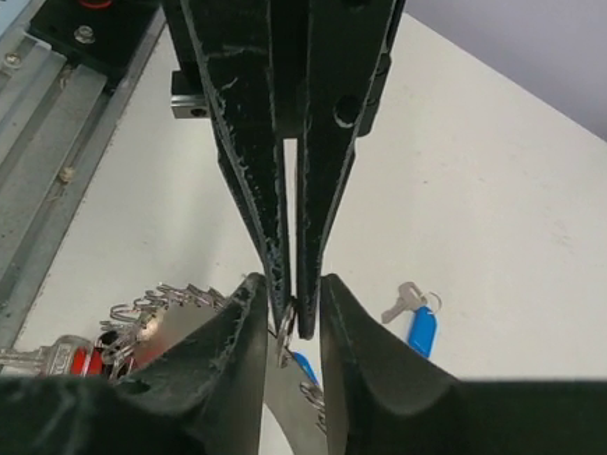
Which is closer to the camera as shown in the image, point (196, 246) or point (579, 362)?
point (196, 246)

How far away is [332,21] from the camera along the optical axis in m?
0.133

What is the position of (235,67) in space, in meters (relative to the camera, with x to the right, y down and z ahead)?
(-0.018, -0.041, 0.140)

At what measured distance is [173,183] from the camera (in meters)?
0.368

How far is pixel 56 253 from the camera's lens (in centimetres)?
30.4

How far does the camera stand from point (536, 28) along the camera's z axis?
2.467ft

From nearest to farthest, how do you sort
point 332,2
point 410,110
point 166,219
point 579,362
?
point 332,2, point 166,219, point 579,362, point 410,110

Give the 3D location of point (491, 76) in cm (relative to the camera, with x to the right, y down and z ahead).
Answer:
(25.5, -20.5, 73.2)

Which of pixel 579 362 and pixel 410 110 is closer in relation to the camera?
pixel 579 362

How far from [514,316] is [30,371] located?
0.391 meters

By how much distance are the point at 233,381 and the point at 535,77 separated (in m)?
0.850

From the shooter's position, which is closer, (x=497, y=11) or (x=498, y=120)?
(x=498, y=120)

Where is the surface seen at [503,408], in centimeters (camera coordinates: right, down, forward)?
(1.3, 1.1, 3.4)

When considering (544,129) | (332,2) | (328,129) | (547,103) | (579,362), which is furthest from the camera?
(547,103)

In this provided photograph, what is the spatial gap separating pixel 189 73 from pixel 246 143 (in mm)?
49

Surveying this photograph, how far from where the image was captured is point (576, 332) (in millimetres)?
521

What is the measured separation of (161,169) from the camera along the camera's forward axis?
368 millimetres

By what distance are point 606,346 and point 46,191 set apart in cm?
51.8

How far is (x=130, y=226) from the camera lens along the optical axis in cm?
33.4

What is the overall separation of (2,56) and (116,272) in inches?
6.73

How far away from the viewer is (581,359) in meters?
0.504

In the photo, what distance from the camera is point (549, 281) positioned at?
1.782ft

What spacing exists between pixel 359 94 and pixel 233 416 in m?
0.094
